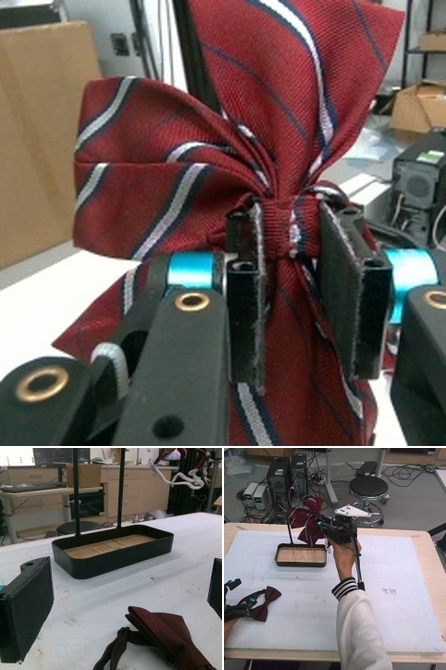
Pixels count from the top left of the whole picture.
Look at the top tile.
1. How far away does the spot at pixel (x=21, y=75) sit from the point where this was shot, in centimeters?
157.8
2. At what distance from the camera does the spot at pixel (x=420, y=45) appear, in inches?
106.1
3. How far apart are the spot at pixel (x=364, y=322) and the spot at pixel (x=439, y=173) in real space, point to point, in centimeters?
145.9
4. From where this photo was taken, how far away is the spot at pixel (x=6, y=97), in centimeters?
157.6
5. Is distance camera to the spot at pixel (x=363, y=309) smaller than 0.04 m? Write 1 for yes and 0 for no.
0
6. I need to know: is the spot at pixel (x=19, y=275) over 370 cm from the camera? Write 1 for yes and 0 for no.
0
